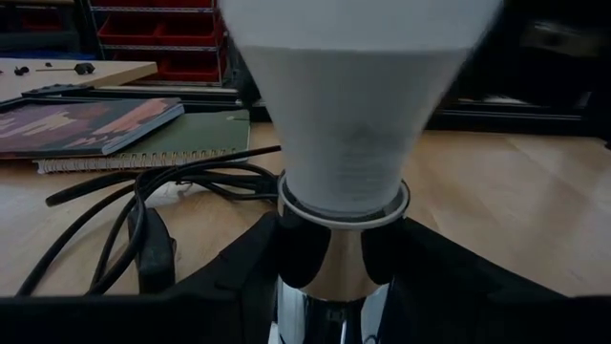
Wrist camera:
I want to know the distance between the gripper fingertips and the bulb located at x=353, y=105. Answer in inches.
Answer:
Around 2.4 inches, I'd say.
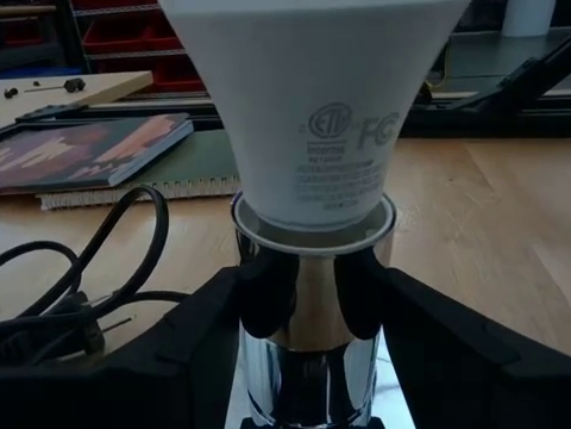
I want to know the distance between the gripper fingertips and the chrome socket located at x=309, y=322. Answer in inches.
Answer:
Around 0.7 inches, I'd say.
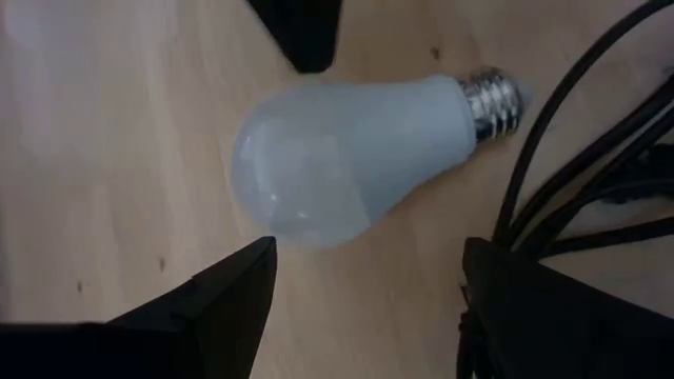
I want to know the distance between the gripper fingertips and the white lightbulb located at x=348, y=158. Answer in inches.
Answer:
Around 1.5 inches, I'd say.
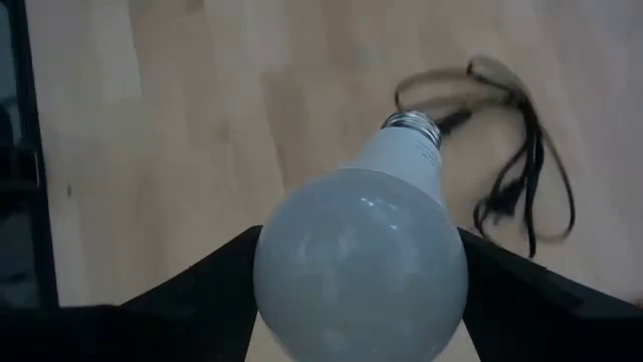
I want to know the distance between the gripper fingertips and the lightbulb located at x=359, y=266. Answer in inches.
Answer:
Around 1.4 inches, I'd say.
